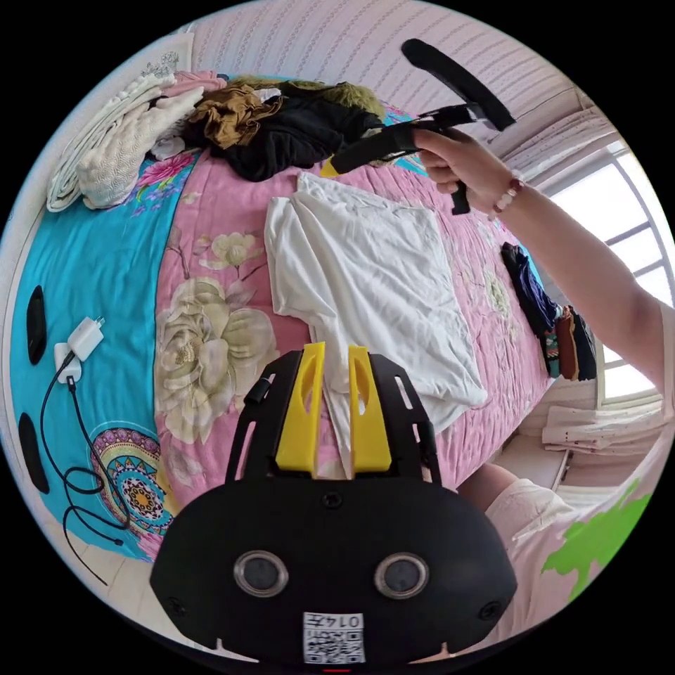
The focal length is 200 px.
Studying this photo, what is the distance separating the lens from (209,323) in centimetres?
24.5

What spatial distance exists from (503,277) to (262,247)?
37.34 inches

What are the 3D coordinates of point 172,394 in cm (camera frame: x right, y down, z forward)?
(-22.2, 6.7, 19.9)

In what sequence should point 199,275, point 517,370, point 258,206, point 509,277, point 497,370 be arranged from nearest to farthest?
point 199,275 < point 258,206 < point 497,370 < point 517,370 < point 509,277

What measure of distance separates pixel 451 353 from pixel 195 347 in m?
0.448

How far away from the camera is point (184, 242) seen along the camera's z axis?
24.2 cm

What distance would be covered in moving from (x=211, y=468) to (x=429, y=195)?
0.929 meters

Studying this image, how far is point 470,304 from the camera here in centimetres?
51.7

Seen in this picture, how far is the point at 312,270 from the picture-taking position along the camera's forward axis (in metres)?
0.309

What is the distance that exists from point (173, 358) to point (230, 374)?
0.089 metres

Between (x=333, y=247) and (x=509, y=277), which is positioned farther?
(x=509, y=277)

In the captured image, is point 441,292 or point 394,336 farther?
point 441,292

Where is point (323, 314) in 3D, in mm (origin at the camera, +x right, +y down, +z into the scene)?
(-25, -42, 288)

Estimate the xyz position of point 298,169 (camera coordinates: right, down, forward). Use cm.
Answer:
(-10.1, -41.3, 35.4)

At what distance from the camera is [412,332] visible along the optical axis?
14.10 inches

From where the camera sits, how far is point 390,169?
1.672ft

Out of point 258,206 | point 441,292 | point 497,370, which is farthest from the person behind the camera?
point 497,370

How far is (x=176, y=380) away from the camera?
0.206 metres

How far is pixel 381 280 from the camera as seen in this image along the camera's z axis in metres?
0.372

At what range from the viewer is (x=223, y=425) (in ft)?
0.706

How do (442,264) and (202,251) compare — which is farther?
(442,264)

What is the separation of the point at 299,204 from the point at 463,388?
48.6 cm

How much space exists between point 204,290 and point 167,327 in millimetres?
78
